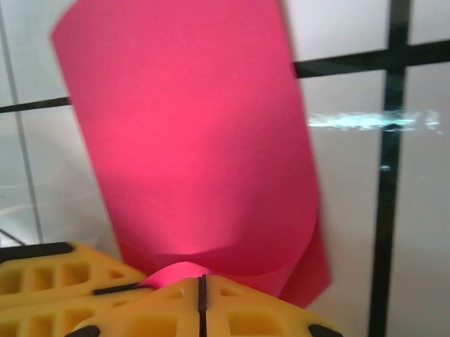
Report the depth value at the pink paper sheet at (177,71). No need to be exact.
around 98mm

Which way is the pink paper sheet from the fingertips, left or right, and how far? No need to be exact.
left 8mm

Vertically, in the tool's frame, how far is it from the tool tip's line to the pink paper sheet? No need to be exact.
up 58mm

